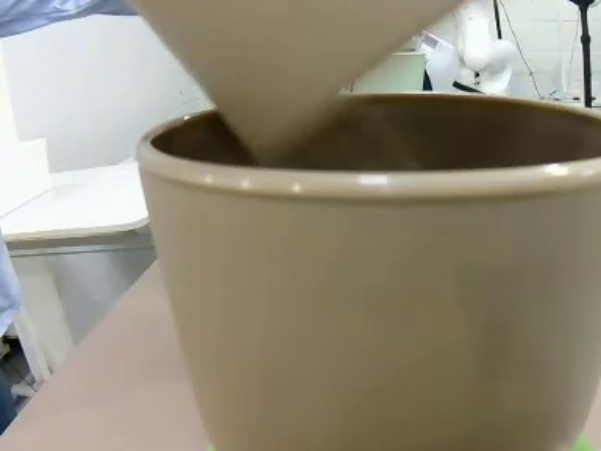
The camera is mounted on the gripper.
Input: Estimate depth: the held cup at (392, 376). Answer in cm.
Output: 6.3
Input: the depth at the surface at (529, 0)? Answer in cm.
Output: 304.9
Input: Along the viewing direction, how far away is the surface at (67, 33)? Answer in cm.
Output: 217.9
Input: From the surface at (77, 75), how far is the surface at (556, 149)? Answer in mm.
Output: 2468
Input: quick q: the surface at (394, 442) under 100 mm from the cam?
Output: yes
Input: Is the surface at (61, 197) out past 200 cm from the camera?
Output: no
